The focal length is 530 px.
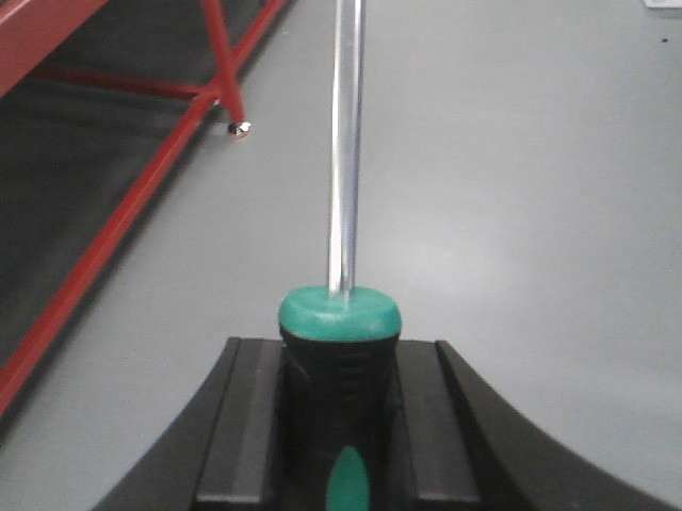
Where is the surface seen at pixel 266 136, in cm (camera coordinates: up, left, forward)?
(34.5, 24.7, 179.4)

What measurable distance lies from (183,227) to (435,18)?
1.405m

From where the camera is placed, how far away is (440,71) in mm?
1988

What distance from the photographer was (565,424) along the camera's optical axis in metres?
1.151

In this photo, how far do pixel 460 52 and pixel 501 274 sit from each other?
1.054m

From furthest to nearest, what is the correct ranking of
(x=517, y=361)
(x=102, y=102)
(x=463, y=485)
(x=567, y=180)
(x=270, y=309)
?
(x=102, y=102), (x=567, y=180), (x=270, y=309), (x=517, y=361), (x=463, y=485)

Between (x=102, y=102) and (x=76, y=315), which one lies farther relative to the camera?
(x=102, y=102)

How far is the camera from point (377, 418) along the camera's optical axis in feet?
0.346

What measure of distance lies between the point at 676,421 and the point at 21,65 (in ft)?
4.805

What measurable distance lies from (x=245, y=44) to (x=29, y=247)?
3.465ft

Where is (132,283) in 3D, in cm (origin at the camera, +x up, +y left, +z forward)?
(-12.4, 56.1, 143.9)

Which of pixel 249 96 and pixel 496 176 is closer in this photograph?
pixel 496 176

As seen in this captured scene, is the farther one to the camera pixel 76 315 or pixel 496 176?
pixel 496 176

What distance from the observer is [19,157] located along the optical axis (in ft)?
5.684

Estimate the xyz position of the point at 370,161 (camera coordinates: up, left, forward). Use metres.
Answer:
(0.248, -0.098, 1.694)

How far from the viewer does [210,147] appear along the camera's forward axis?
5.817 ft

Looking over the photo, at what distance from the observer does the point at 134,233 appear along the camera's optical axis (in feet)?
5.085

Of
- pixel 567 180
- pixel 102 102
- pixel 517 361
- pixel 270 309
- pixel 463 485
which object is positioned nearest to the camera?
pixel 463 485

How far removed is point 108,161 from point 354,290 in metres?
1.779

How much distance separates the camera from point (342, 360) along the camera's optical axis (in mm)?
102

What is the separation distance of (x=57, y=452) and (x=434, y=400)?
1316 mm

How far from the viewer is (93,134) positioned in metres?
1.793

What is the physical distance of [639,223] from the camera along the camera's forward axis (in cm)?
149.7
